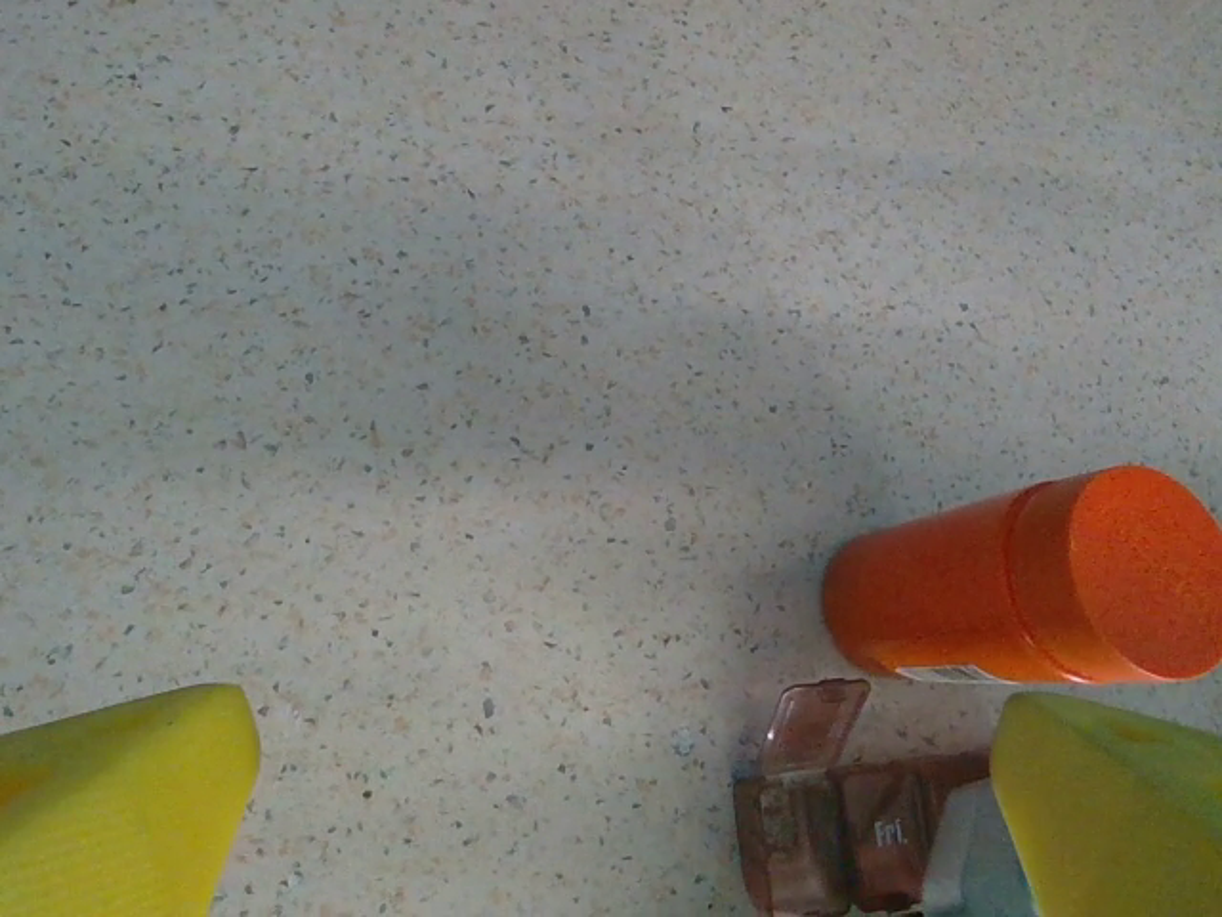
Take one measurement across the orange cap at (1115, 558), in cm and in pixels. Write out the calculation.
True span ~ 4.9 cm
Edge pixels: (1115, 469), (1115, 681)
Span in pixels = 681 - 469 = 212 px
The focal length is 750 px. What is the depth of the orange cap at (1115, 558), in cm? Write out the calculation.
Distance from the camera = focal length * true span / span in pixels = 750 * 4.9 / 212 = 17.3 cm
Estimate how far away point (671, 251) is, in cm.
29.2
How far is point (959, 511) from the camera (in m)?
0.217
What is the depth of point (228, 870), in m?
0.200
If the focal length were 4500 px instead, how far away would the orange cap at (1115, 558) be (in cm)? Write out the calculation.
Distance from the camera = focal length * true span / span in pixels = 4500 * 4.9 / 212 = 104.0 cm
